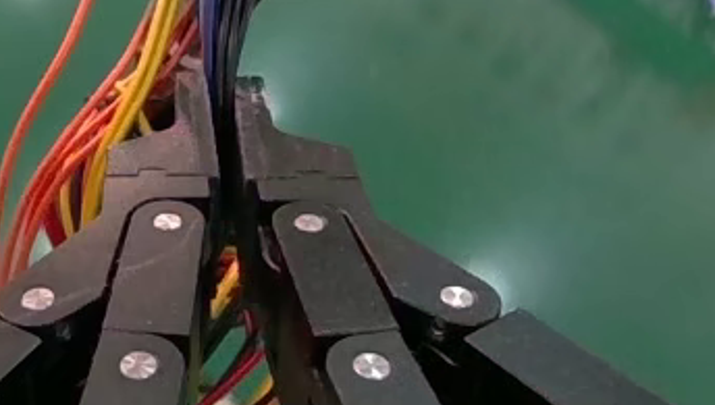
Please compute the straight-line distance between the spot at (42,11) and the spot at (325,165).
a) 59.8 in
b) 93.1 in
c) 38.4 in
b)

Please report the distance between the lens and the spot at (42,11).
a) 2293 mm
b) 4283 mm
a)

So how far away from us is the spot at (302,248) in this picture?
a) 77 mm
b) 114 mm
b)

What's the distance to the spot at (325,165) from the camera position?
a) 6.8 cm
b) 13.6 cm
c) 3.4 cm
b)

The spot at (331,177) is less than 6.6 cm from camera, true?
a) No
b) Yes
a)

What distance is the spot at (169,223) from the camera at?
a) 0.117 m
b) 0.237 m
a)

